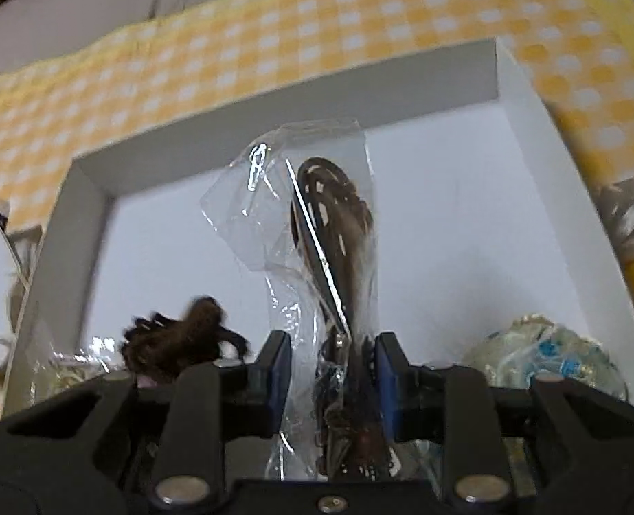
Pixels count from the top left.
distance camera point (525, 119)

27.1 cm

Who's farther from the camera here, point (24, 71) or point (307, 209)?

Point (24, 71)

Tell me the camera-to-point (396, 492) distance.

5.8 cm

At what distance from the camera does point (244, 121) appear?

33.6 cm

